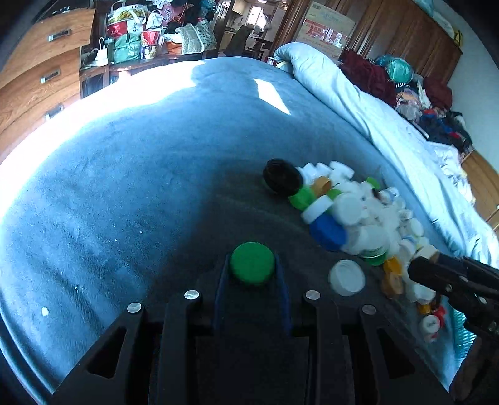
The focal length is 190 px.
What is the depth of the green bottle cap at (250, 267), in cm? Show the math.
Actual span ≈ 2.7 cm
Edges: (244, 282), (261, 243)
Span in the image = √((261 - 244)² + (282 - 243)²) = 43 px
Depth = focal length × actual span / span in the image = 190 × 2.7 / 43 = 11.9 cm
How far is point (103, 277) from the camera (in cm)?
8.8
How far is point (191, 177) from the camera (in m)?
0.168
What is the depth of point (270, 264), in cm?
11.7
